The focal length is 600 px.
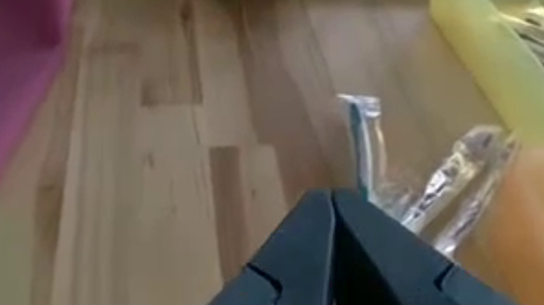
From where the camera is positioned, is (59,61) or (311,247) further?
(59,61)

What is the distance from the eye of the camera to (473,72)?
1.567 feet

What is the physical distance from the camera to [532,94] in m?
0.402

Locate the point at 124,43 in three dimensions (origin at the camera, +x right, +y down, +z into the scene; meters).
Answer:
(-0.115, -0.085, 0.459)

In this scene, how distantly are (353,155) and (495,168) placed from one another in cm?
9.8

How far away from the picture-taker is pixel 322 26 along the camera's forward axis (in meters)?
0.506

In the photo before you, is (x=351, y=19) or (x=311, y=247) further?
(x=351, y=19)

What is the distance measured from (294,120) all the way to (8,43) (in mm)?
216

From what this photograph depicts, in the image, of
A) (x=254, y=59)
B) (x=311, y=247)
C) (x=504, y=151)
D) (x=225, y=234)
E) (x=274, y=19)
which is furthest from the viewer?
(x=274, y=19)

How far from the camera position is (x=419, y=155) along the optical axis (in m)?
0.413

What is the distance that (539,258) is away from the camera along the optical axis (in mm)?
309

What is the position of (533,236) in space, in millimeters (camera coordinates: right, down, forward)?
(137, 43, 311)

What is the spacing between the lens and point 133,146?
388mm

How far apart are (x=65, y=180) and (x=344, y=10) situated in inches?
11.46

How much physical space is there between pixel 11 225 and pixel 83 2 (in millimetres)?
224

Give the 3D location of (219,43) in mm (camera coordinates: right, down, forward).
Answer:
(-42, -88, 474)

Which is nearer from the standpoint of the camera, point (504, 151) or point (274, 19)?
point (504, 151)

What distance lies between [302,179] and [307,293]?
1.046ft

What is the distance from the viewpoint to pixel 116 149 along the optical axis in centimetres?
38.3

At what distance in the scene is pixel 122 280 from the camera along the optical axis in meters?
0.323

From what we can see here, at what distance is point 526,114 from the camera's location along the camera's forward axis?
0.411 m

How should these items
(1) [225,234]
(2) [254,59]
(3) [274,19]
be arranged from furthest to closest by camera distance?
1. (3) [274,19]
2. (2) [254,59]
3. (1) [225,234]
